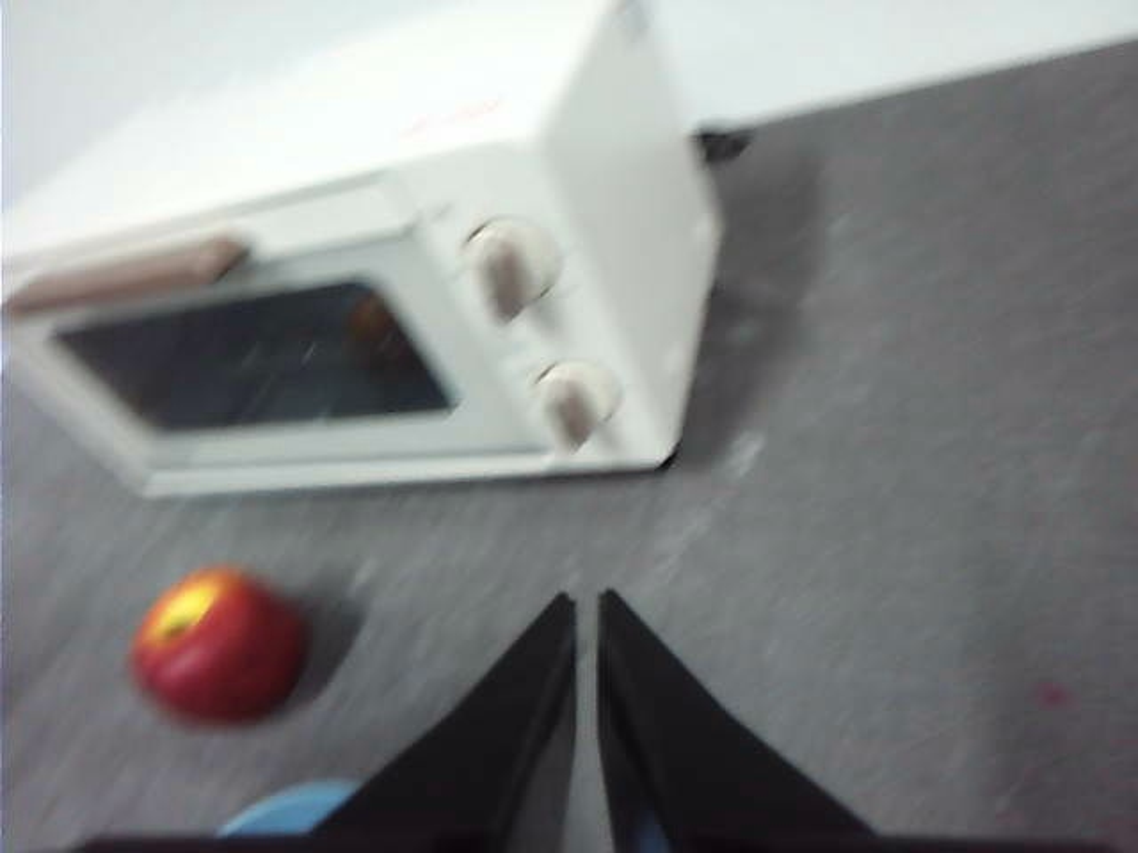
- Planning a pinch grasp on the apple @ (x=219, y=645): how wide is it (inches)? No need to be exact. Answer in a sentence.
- Width-wise, the apple @ (x=219, y=645) comes in at 3in.
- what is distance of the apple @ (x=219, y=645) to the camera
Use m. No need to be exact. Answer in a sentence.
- Along the camera's viewing axis, the apple @ (x=219, y=645) is 0.36m out.
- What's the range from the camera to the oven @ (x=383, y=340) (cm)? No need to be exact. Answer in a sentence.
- In this image, the depth of the oven @ (x=383, y=340) is roughly 38cm.
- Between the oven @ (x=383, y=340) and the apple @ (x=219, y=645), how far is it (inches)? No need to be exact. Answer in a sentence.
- In the real scene, the apple @ (x=219, y=645) and the oven @ (x=383, y=340) are separated by 6in, point to point.
